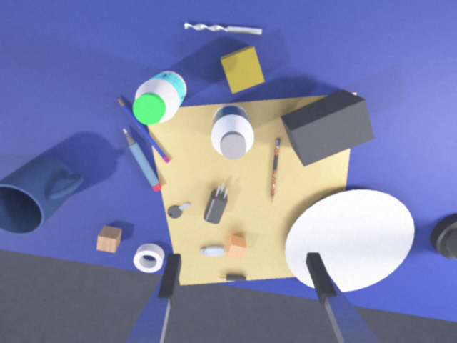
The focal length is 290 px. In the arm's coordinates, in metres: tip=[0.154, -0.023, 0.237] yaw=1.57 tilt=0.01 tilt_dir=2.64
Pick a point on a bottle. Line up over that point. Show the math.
Bottle: at (231, 131)
Spot straight below the gripper: (231, 137)
Gap right in the picture ≈ 0.000 m
Gap up in the picture ≈ 0.003 m
Picture right, in the arm's axes = (cos(yaw), sin(yaw)) = (cos(1.57), sin(1.57)) = (0.001, 1.000)
Picture up, in the arm's axes = (-sin(yaw), cos(yaw)) = (-1.000, 0.001)
Move = gap right × picture right + gap up × picture up = 0.000 × (0.001, 1.000) + 0.003 × (-1.000, 0.001) = (-0.003, 0.000) m
New position = tip + move = (0.154, -0.023) + (-0.003, 0.000) = (0.151, -0.023) m
Distance to move = √((-0.003)² + 0.000²) = 0.003 m
Lined up already (within 0.02 m)? 0.003 < 0.02, so yes
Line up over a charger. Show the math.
Charger: at (216, 206)
Spot straight below the gripper: (231, 137)
Gap right in the picture ≈ -0.021 m
Gap up in the picture ≈ -0.137 m
Picture right, in the arm's axes = (cos(yaw), sin(yaw)) = (cos(1.57), sin(1.57)) = (0.001, 1.000)
Picture up, in the arm's axes = (-sin(yaw), cos(yaw)) = (-1.000, 0.001)
Move = gap right × picture right + gap up × picture up = -0.021 × (0.001, 1.000) + (-0.137) × (-1.000, 0.001) = (0.137, -0.021) m
New position = tip + move = (0.154, -0.023) + (0.137, -0.021) = (0.291, -0.044) m
Distance to move = √(0.137² + (-0.021)²) = 0.139 m
Lined up already (within 0.02 m)? 0.139 ≥ 0.02, so no
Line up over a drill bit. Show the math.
Drill bit: at (226, 28)
Spot straight below the gripper: (231, 137)
Gap right in the picture ≈ -0.004 m
Gap up in the picture ≈ 0.108 m
Picture right, in the arm's axes = (cos(yaw), sin(yaw)) = (cos(1.57), sin(1.57)) = (0.001, 1.000)
Picture up, in the arm's axes = (-sin(yaw), cos(yaw)) = (-1.000, 0.001)
Move = gap right × picture right + gap up × picture up = -0.004 × (0.001, 1.000) + 0.108 × (-1.000, 0.001) = (-0.108, -0.004) m
New position = tip + move = (0.154, -0.023) + (-0.108, -0.004) = (0.046, -0.027) m
Distance to move = √((-0.108)² + (-0.004)²) = 0.108 m
Lined up already (within 0.02 m)? 0.108 ≥ 0.02, so no
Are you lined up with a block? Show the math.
Block: at (242, 68)
Spot straight below the gripper: (231, 137)
Gap right in the picture ≈ 0.014 m
Gap up in the picture ≈ 0.065 m
Picture right, in the arm's axes = (cos(yaw), sin(yaw)) = (cos(1.57), sin(1.57)) = (0.001, 1.000)
Picture up, in the arm's axes = (-sin(yaw), cos(yaw)) = (-1.000, 0.001)
Move = gap right × picture right + gap up × picture up = 0.014 × (0.001, 1.000) + 0.065 × (-1.000, 0.001) = (-0.065, 0.014) m
New position = tip + move = (0.154, -0.023) + (-0.065, 0.014) = (0.089, -0.009) m
Distance to move = √((-0.065)² + 0.014²) = 0.066 m
Lined up (within 0.02 m)? 0.066 ≥ 0.02, so no
